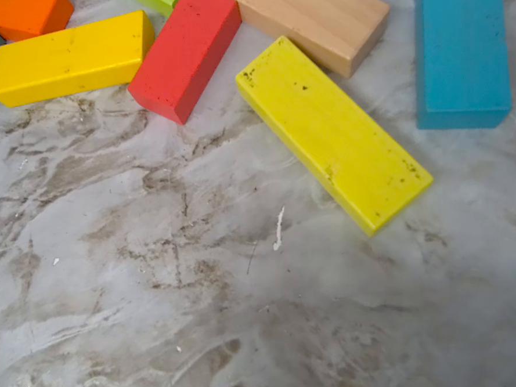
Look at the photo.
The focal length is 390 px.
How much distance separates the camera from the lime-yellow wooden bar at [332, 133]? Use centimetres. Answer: The lime-yellow wooden bar at [332, 133] appears at a camera distance of 16.0 centimetres.
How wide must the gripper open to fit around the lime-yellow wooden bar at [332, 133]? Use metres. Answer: The lime-yellow wooden bar at [332, 133] is approximately 0.031 metres in width.
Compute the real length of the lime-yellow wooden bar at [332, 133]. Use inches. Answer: The estimated length of the lime-yellow wooden bar at [332, 133] is 3.5 inches.
